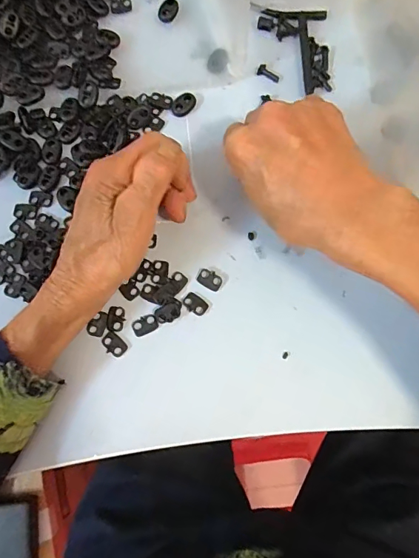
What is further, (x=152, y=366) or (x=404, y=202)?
(x=152, y=366)

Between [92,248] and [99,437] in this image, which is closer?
[92,248]

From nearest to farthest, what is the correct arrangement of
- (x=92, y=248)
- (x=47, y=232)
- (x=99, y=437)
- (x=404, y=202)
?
1. (x=404, y=202)
2. (x=92, y=248)
3. (x=99, y=437)
4. (x=47, y=232)

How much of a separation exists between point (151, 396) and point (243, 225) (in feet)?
0.473

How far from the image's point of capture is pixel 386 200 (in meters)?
0.226

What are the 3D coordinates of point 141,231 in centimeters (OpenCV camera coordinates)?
(-4.1, -2.9, 25.8)

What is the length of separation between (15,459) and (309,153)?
27.1 cm

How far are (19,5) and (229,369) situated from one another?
1.104 feet

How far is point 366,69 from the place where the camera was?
1.135 ft

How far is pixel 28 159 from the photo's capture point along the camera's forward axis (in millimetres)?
336

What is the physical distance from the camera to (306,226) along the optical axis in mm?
238

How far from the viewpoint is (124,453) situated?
300 mm

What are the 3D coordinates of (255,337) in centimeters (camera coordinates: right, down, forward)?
(3.3, 4.3, 31.3)

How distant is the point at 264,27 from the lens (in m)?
0.358

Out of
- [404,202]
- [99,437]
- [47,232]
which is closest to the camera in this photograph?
[404,202]

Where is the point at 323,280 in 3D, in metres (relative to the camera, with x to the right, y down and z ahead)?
(0.085, 0.001, 0.318)

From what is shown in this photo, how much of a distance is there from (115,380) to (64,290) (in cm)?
8.1

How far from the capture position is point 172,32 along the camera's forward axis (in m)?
0.364

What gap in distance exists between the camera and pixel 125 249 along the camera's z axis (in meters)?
0.258

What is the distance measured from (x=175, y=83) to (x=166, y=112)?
1.00 inches

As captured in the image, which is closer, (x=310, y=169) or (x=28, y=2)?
(x=310, y=169)

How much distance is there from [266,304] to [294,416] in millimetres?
81

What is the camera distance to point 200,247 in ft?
1.072
